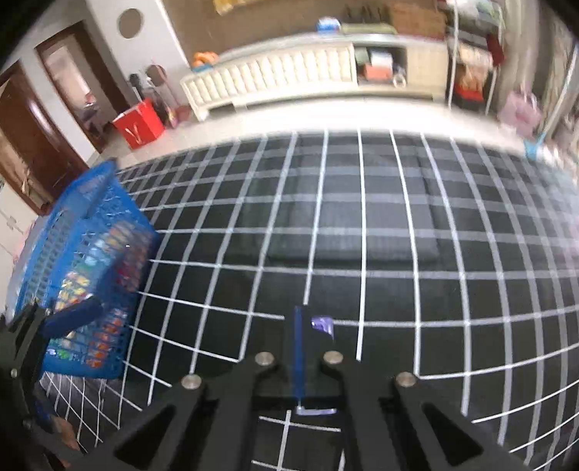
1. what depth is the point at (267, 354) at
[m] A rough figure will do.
0.07 m
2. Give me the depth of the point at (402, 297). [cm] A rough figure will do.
19 cm
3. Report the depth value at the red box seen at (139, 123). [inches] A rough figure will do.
58 in
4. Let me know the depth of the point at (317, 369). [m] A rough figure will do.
0.07 m
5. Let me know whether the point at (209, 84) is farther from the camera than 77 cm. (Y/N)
Y
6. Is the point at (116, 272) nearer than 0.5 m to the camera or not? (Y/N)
Y
